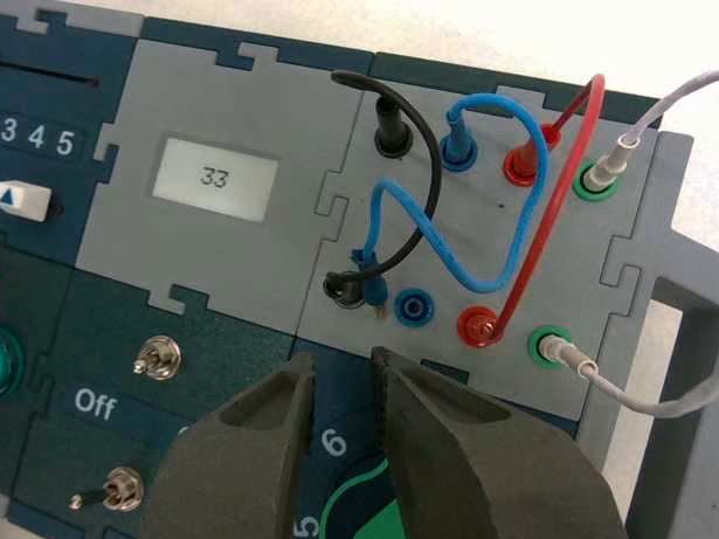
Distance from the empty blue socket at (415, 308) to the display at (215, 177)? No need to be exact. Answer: 9 cm
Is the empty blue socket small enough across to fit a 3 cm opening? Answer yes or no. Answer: yes
